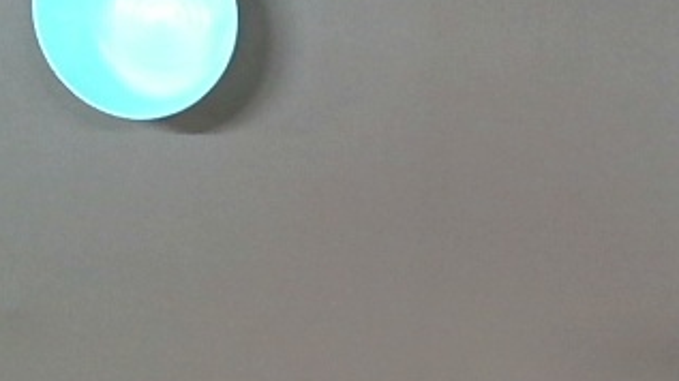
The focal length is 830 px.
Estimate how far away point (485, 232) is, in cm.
54.3
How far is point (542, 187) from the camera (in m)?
0.54
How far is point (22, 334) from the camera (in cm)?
56.6
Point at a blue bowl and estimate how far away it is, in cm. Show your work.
Location: (133, 1)
Endpoints: (33, 11), (236, 11)
Span in the image = 236 - 33 = 203 px
True span ≈ 11.9 cm
Depth = focal length * true span / span in the image = 830 * 11.9 / 203 = 48.7 cm
